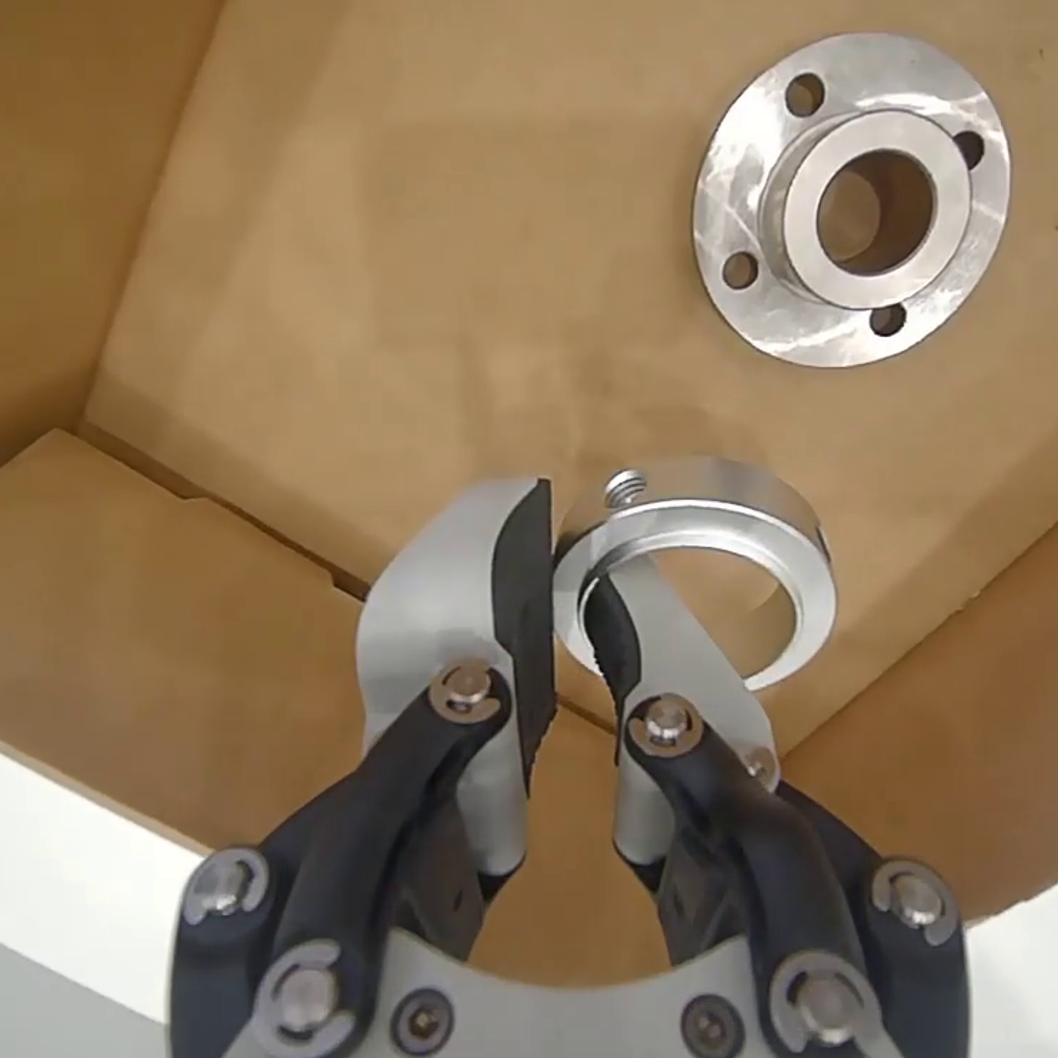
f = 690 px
the flange at pixel (851, 153) depth value (mm) = 105
width of the flange at pixel (851, 153) (mm) = 55
